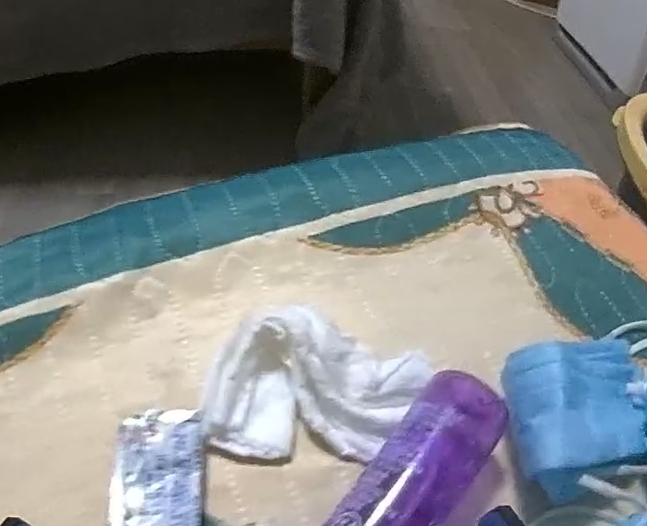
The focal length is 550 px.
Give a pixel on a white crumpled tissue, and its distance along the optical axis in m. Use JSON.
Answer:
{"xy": [305, 386], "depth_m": 0.190}

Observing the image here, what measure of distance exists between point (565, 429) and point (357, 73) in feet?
1.712

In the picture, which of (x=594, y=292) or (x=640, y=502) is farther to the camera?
(x=594, y=292)

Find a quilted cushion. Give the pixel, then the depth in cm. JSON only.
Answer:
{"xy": [47, 394], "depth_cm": 18.7}

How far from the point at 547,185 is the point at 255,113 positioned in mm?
546

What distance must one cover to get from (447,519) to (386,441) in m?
0.033

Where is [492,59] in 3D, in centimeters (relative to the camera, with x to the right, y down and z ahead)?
(33.4, -40.6, 99.1)

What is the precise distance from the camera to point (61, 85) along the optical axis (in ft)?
2.679

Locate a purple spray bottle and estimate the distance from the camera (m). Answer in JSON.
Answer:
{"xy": [376, 519], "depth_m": 0.143}

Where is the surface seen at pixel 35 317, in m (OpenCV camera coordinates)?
(-0.120, 0.019, 0.206)

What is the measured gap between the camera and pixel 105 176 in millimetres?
650

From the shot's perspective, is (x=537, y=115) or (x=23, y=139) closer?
(x=23, y=139)

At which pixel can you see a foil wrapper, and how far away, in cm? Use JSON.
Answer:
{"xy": [158, 492], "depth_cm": 16.0}

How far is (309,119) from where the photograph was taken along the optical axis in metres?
0.637

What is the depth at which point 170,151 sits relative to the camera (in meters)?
0.688

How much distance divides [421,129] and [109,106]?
46.0cm

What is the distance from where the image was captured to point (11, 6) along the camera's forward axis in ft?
1.703

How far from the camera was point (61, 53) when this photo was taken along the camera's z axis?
0.568 metres

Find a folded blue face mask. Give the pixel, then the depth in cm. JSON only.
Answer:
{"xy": [571, 412], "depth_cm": 16.2}

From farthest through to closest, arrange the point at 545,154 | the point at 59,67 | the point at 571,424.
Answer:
1. the point at 59,67
2. the point at 545,154
3. the point at 571,424

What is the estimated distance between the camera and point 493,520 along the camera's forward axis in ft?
0.327

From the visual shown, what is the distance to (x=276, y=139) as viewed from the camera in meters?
0.719
